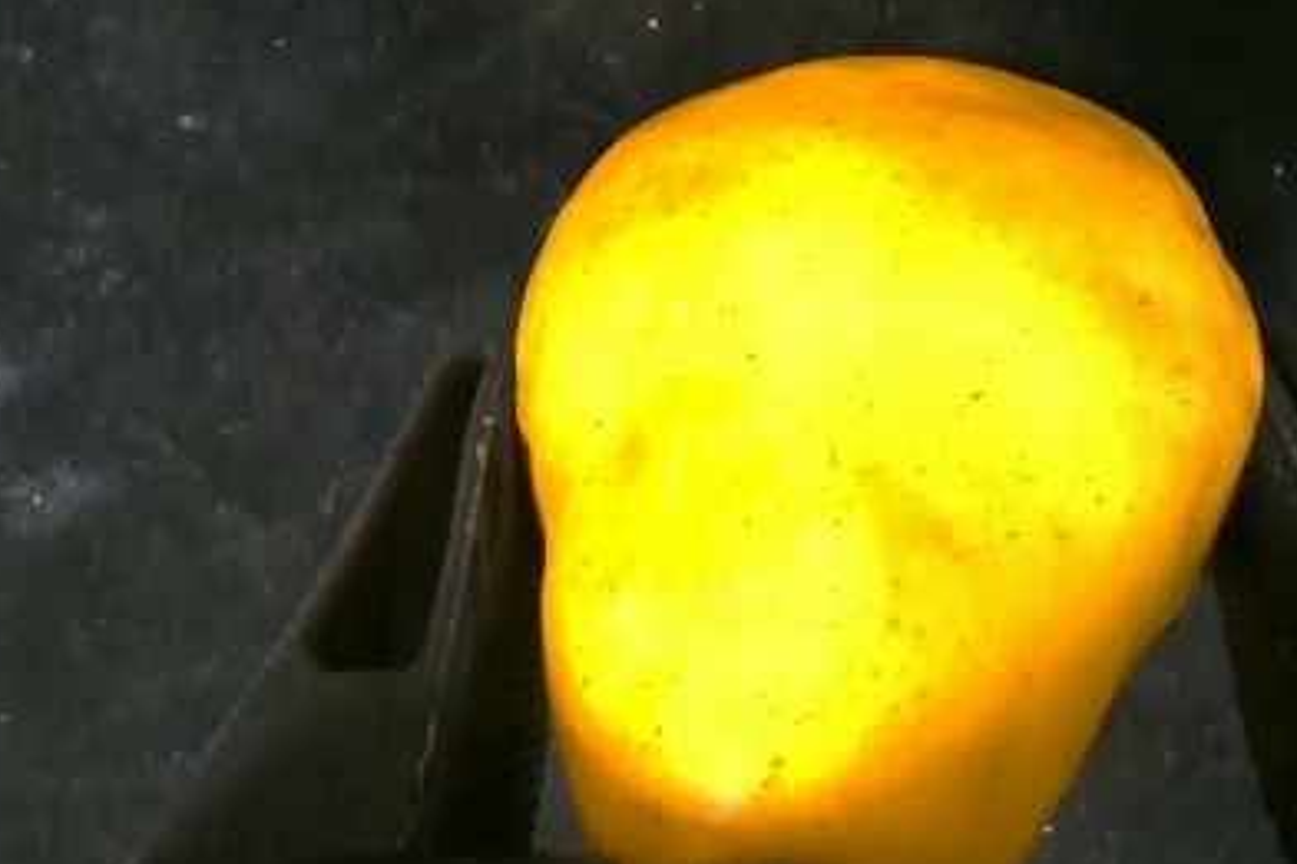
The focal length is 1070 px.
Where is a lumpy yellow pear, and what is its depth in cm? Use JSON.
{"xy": [878, 481], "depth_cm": 7.2}
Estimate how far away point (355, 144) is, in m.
0.12
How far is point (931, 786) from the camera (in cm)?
6.6
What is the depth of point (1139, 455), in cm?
7.8
